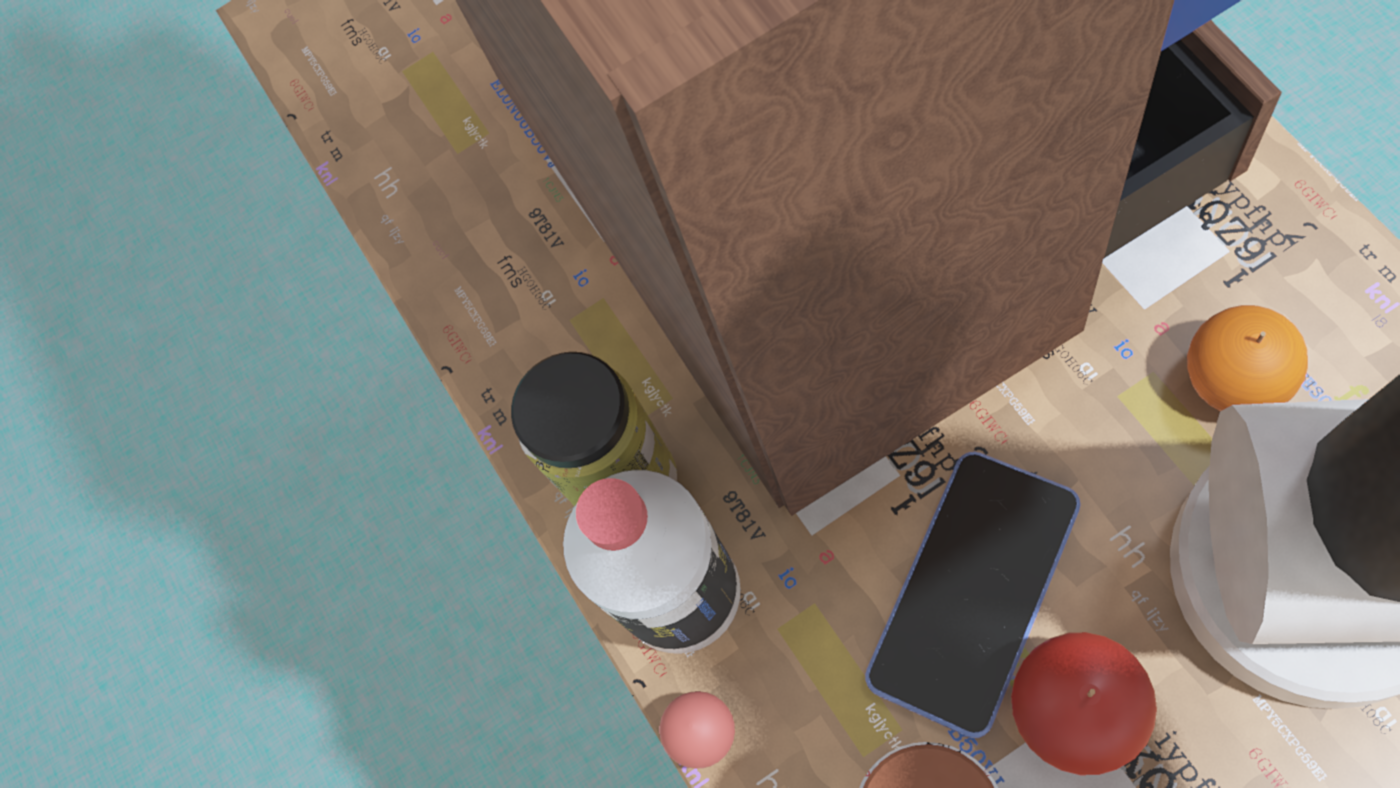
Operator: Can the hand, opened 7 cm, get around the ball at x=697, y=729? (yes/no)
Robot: Yes.
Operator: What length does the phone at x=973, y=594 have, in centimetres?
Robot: 14.6 cm.
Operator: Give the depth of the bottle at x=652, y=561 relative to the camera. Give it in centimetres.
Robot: 60.1 cm.
